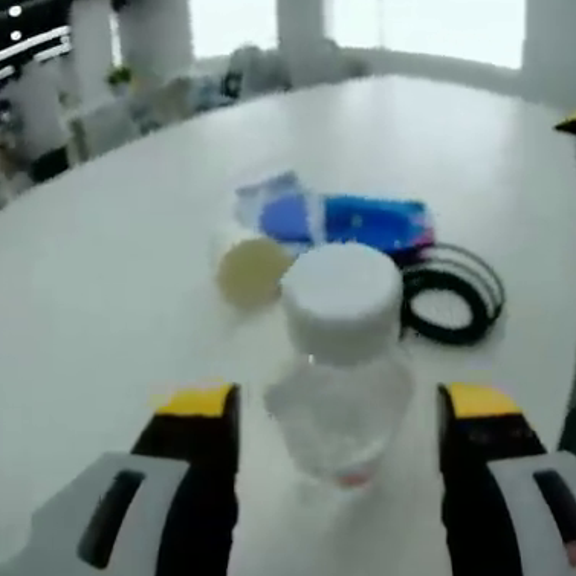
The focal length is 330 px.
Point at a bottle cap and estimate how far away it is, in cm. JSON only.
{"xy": [339, 289], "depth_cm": 8.1}
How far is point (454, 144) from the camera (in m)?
0.721
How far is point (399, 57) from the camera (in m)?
2.306
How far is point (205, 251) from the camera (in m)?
0.389
